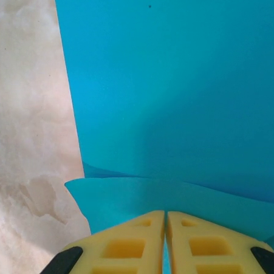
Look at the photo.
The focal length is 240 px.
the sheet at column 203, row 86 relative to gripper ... right by 1 centimetre, up by 5 centimetres, forward by 0 centimetres
